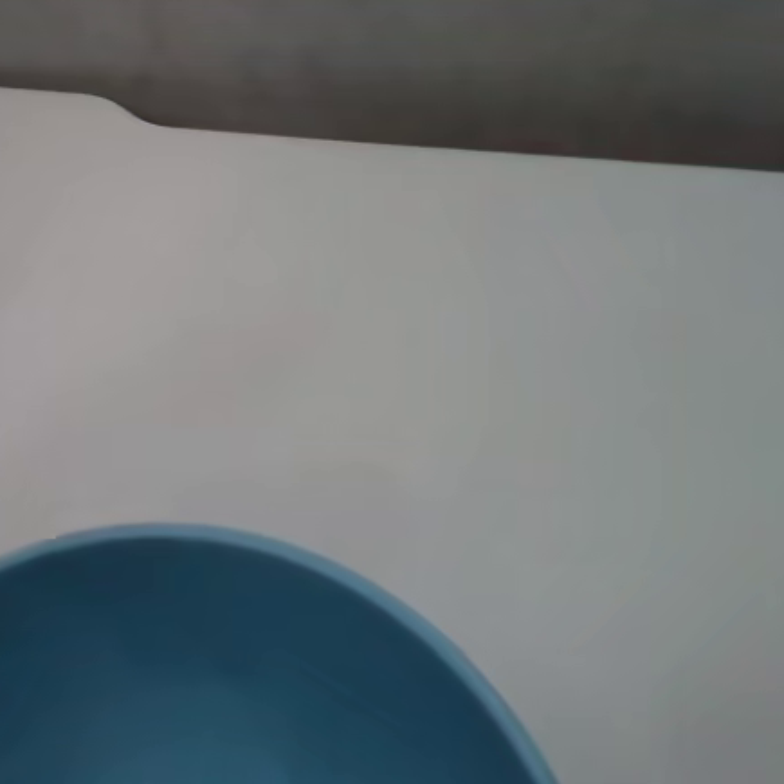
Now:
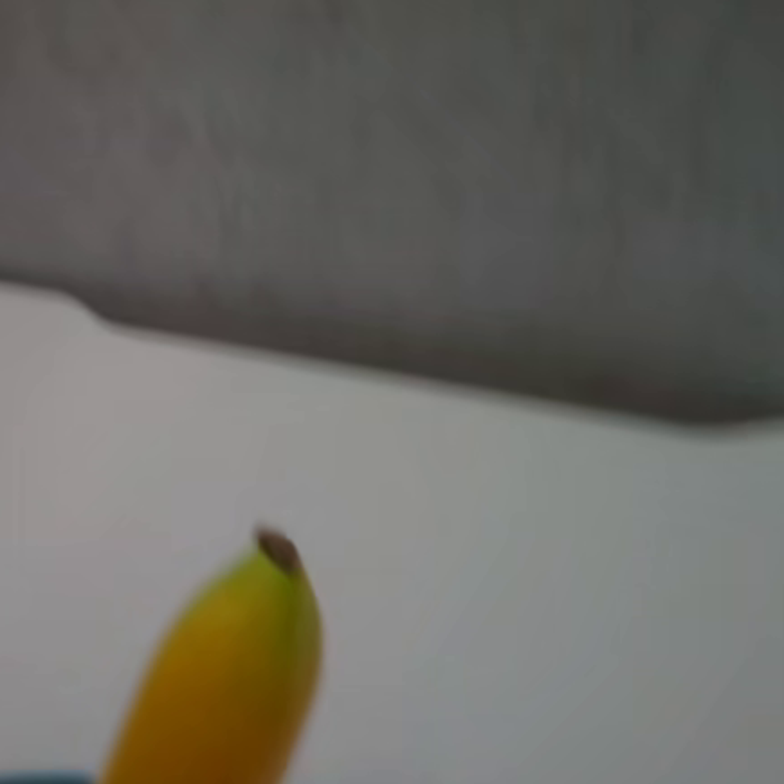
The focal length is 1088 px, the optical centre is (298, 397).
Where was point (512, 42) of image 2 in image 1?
out of view
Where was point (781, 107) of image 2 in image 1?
out of view
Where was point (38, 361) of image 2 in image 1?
[76, 175]
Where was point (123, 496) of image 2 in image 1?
[187, 318]
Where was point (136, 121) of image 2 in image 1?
out of view
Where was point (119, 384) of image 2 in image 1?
[166, 192]
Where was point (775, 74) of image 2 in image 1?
out of view
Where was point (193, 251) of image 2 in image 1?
[227, 28]
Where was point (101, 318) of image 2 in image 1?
[137, 116]
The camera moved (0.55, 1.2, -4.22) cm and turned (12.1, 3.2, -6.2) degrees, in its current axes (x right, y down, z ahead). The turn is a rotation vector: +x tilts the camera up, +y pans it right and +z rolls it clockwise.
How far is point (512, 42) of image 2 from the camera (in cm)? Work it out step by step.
In image 1: out of view, so can't triangulate
Estimated depth: about 50.0 cm
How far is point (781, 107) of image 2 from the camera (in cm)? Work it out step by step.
In image 1: out of view, so can't triangulate
Estimated depth: about 47.8 cm
